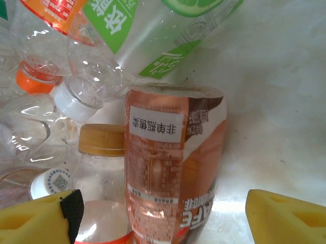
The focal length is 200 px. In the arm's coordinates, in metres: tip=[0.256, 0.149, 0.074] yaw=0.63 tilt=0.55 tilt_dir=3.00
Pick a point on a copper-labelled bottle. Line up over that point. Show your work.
Copper-labelled bottle: at (173, 173)
Going straight down, the gripper lands at: (170, 193)
Gap right in the image ≈ 0.002 m
Gap up in the image ≈ 0.011 m
Image right, in the arm's axes = (cos(yaw), sin(yaw)) = (cos(0.63), sin(0.63)) = (0.808, 0.589)
Image up, in the arm's axes = (-sin(yaw), cos(yaw)) = (-0.589, 0.808)
Move = gap right * image right + gap up * image up = 0.002 * (0.808, 0.589) + 0.011 * (-0.589, 0.808) = (-0.005, 0.010) m
Target = tip + move = (0.256, 0.149) + (-0.005, 0.010) = (0.251, 0.159) m
Distance to move = sqrt((-0.005)^2 + 0.010^2) = 0.011 m
Lined up before the move (within 0.02 m)? 0.011 < 0.02, so yes
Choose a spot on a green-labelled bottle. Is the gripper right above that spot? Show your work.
Green-labelled bottle: at (153, 30)
Going straight down, the gripper lands at: (170, 193)
Gap right in the image ≈ -0.011 m
Gap up in the image ≈ 0.082 m
Image right, in the arm's axes = (cos(yaw), sin(yaw)) = (cos(0.63), sin(0.63)) = (0.808, 0.589)
Image up, in the arm's axes = (-sin(yaw), cos(yaw)) = (-0.589, 0.808)
Move = gap right * image right + gap up * image up = -0.011 * (0.808, 0.589) + 0.082 * (-0.589, 0.808) = (-0.057, 0.060) m
Target = tip + move = (0.256, 0.149) + (-0.057, 0.060) = (0.199, 0.209) m
Distance to move = sqrt((-0.057)^2 + 0.060^2) = 0.083 m
Lined up (within 0.02 m)? 0.083 >= 0.02, so no
